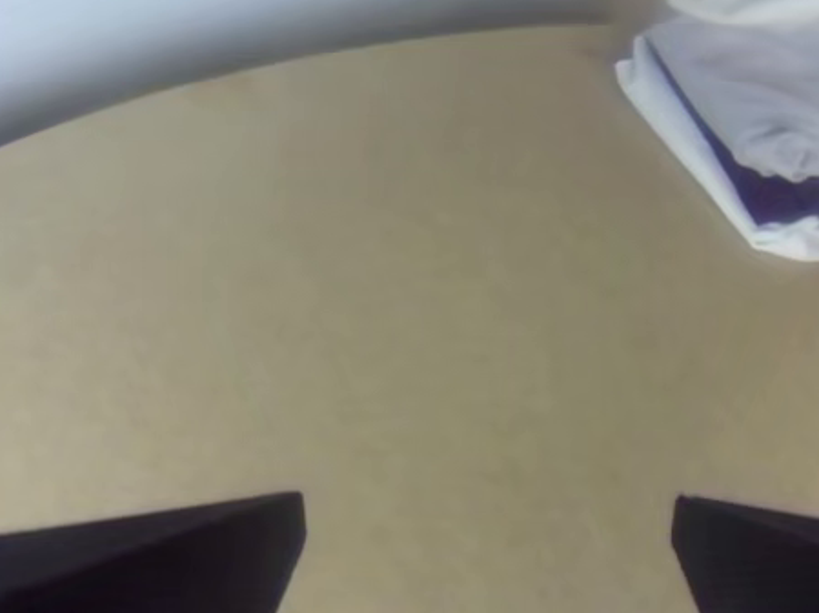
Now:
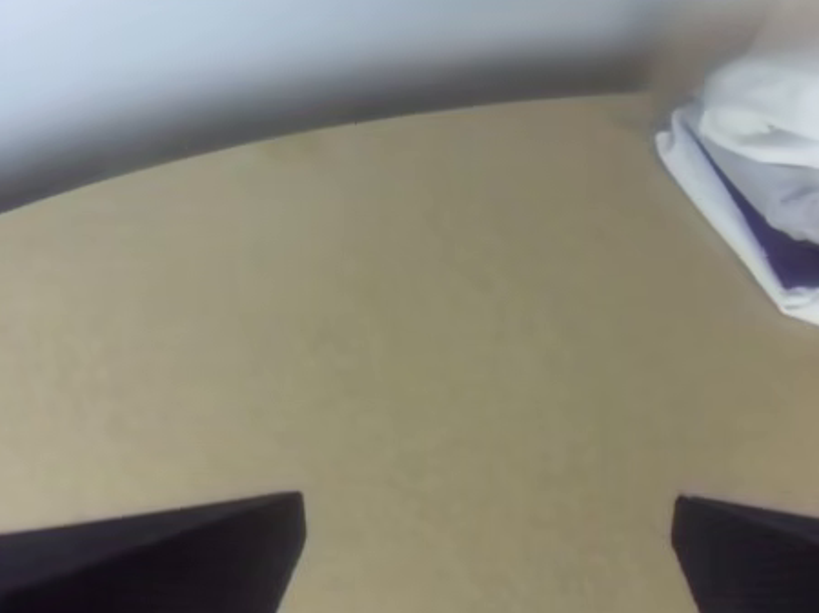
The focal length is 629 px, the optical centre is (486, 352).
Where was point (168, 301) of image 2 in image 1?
[89, 260]
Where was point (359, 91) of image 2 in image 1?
[308, 37]
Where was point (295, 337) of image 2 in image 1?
[221, 290]
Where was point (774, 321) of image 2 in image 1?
[746, 258]
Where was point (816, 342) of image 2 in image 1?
[794, 282]
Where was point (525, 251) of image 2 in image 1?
[473, 189]
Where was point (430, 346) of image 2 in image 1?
[367, 293]
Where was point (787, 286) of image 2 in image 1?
[758, 221]
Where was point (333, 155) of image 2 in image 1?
[267, 97]
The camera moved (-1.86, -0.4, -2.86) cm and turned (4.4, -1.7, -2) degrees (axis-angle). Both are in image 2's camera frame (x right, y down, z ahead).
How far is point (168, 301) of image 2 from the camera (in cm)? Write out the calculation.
Match in image 1: (89, 260)
Lens distortion: too large to triangulate
Estimated depth ≈ 30.1 cm
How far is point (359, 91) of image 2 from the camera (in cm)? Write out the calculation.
Match in image 1: (308, 37)
Lens distortion: too large to triangulate
Estimated depth ≈ 63.5 cm
